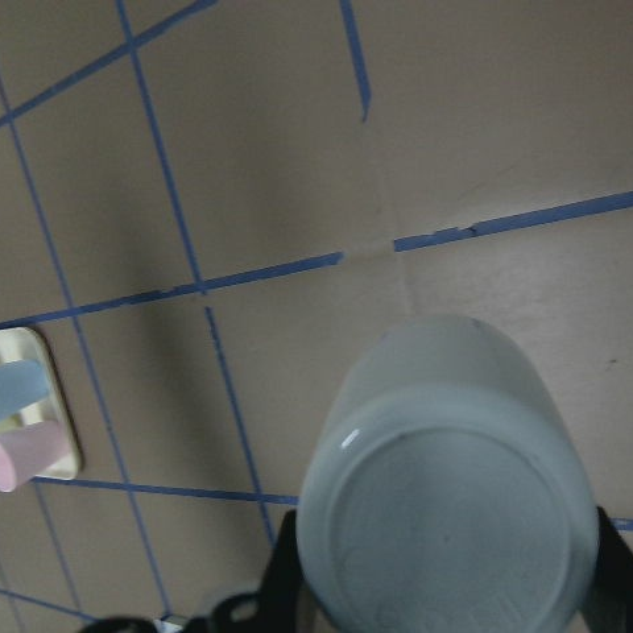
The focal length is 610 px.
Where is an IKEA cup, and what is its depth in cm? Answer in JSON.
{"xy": [449, 508], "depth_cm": 12.4}
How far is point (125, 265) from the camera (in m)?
0.674
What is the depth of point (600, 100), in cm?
38.9
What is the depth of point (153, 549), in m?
0.812
